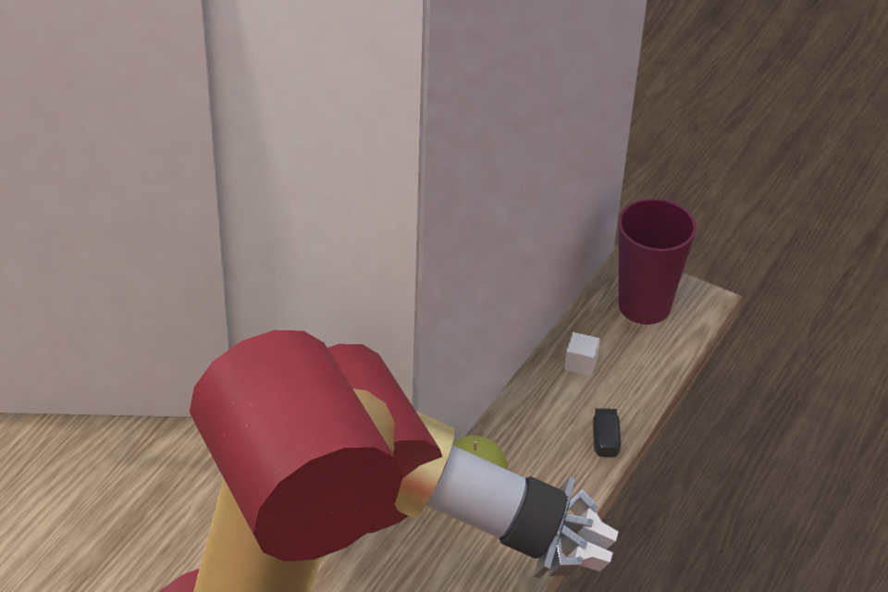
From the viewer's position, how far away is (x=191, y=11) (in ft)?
4.553

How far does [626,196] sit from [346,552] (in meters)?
1.853

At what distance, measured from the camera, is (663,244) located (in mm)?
1825

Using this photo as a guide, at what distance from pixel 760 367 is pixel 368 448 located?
2.004 meters

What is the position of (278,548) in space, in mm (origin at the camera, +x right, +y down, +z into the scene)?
(-108, 166, 1178)

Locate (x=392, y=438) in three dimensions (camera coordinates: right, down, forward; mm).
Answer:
(-40, 111, 1393)

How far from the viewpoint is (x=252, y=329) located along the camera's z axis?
5.343 feet

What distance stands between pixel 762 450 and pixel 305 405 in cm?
188.1

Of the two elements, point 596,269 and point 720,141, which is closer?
point 596,269

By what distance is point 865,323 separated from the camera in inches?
124.01

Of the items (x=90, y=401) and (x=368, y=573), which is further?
(x=90, y=401)

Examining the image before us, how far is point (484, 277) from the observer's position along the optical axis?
1.591 meters

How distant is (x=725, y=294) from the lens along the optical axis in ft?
6.121

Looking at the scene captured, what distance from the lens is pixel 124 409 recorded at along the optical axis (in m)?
1.713

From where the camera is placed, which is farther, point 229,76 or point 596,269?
point 596,269

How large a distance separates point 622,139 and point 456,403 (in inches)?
12.89

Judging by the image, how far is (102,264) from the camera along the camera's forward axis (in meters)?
1.578
